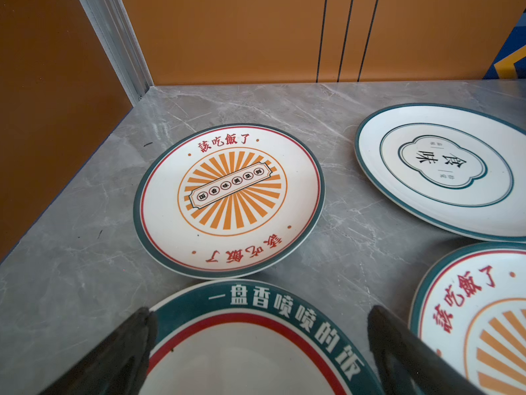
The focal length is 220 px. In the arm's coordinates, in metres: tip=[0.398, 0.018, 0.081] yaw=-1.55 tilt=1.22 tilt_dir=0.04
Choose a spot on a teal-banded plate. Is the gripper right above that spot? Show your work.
Teal-banded plate: pixel (243, 339)
Spot straight below the gripper: (264, 354)
Gap right in the picture ~ -0.015 m
Gap up in the picture ~ 0.008 m
Picture right, in the arm's axes = (cos(yaw), sin(yaw)) = (cos(-1.55), sin(-1.55)) = (0.021, -1.000)
Picture up, in the arm's axes = (-sin(yaw), cos(yaw)) = (1.000, 0.021)
Move = gap right * picture right + gap up * picture up = -0.015 * (0.021, -1.000) + 0.008 * (1.000, 0.021) = (0.008, 0.015) m
Goal = tip + move = (0.398, 0.018) + (0.008, 0.015) = (0.406, 0.033) m
Distance to move = sqrt(0.008**2 + 0.015**2) = 0.017 m
Lined up (within 0.02 m)? 0.017 < 0.02, so yes
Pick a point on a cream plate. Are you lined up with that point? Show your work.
Cream plate: pixel (464, 169)
Spot straight below the gripper: (264, 354)
Gap right in the picture ~ 0.204 m
Gap up in the picture ~ 0.139 m
Picture right, in the arm's axes = (cos(yaw), sin(yaw)) = (cos(-1.55), sin(-1.55)) = (0.021, -1.000)
Picture up, in the arm's axes = (-sin(yaw), cos(yaw)) = (1.000, 0.021)
Move = gap right * picture right + gap up * picture up = 0.204 * (0.021, -1.000) + 0.139 * (1.000, 0.021) = (0.143, -0.201) m
Goal = tip + move = (0.398, 0.018) + (0.143, -0.201) = (0.541, -0.183) m
Distance to move = sqrt(0.143**2 + (-0.201)**2) = 0.247 m
Lined up (within 0.02 m)? 0.247 >= 0.02, so no
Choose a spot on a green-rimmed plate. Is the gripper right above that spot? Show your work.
Green-rimmed plate: pixel (230, 200)
Spot straight below the gripper: (264, 354)
Gap right in the picture ~ -0.033 m
Gap up in the picture ~ 0.120 m
Picture right, in the arm's axes = (cos(yaw), sin(yaw)) = (cos(-1.55), sin(-1.55)) = (0.021, -1.000)
Picture up, in the arm's axes = (-sin(yaw), cos(yaw)) = (1.000, 0.021)
Move = gap right * picture right + gap up * picture up = -0.033 * (0.021, -1.000) + 0.120 * (1.000, 0.021) = (0.119, 0.036) m
Goal = tip + move = (0.398, 0.018) + (0.119, 0.036) = (0.517, 0.054) m
Distance to move = sqrt(0.119**2 + 0.036**2) = 0.124 m
Lined up (within 0.02 m)? 0.124 >= 0.02, so no
